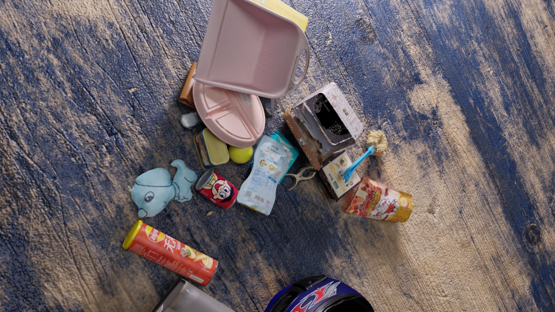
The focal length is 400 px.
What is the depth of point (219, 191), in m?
0.970
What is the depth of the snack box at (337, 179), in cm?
117.6
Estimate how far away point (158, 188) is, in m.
0.931
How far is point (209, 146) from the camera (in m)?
0.976
